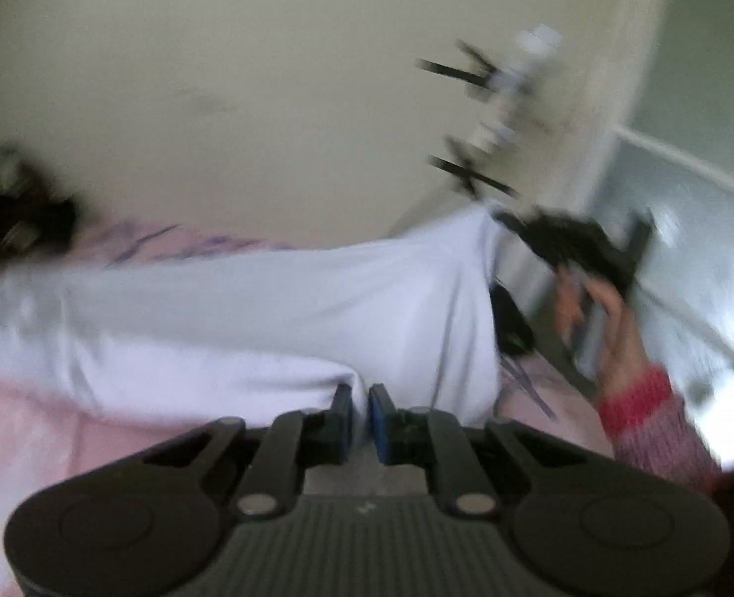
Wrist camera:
[request] Give me the range from the camera to the spot at (451,141). No need to be exact.
[reply] roughly 646mm
[request] Give me the range from the camera to the spot at (251,216). No need to be exact.
[reply] roughly 588mm
[request] Give me the range from the camera to the spot at (197,237). No need to be exact.
[reply] roughly 568mm
[request] Give me the range from the camera to the spot at (122,82). No need to be exact.
[reply] roughly 383mm
[request] Give me the range from the camera to the spot at (621,39). No need to be exact.
[reply] roughly 591mm
[request] Give me the range from the camera to the spot at (76,421). No need to be exact.
[reply] roughly 220mm
